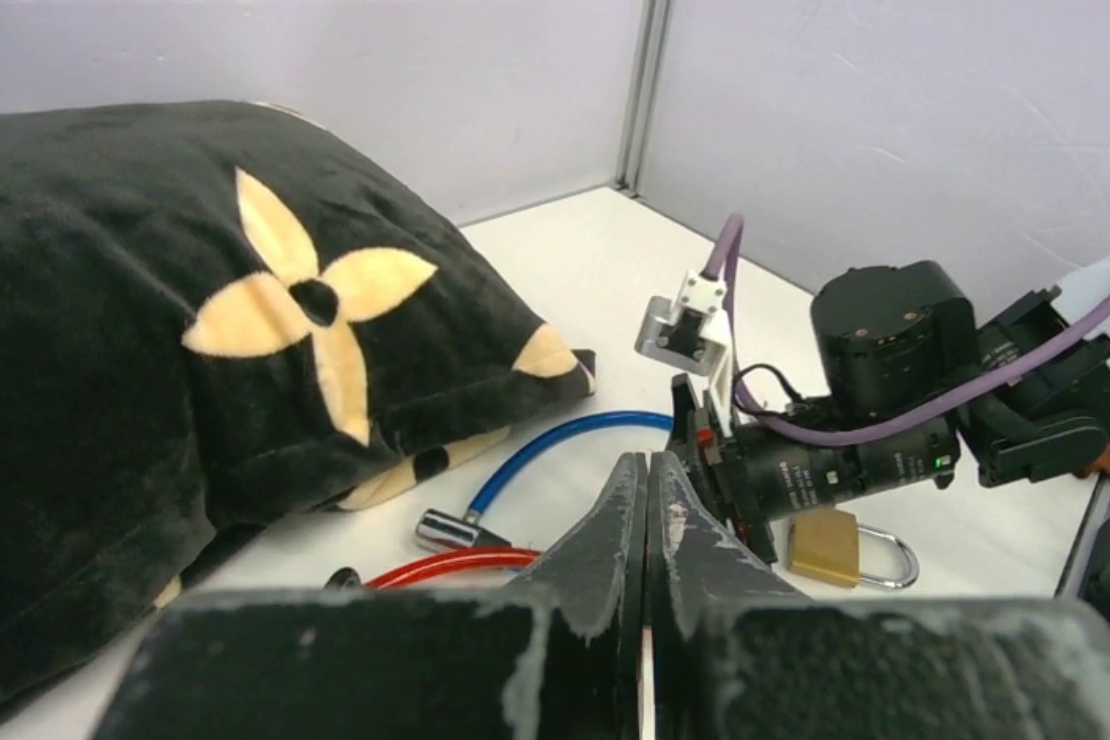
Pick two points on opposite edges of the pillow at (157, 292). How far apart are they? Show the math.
True size ≈ 27.9 cm
Edges: (61, 110), (277, 518)
Size in pixels = sqrt((277 - 61)^2 + (518 - 110)^2) = 462 px
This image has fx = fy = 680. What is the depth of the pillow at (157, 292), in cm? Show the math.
Depth = focal length * true size / size in pixels = 680 * 27.9 / 462 = 41.1 cm
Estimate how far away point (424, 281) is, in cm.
45.1
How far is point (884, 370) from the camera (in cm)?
30.7
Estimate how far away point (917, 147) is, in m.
0.770
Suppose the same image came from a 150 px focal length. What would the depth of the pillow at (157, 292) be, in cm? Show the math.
Depth = focal length * true size / size in pixels = 150 * 27.9 / 462 = 9.1 cm
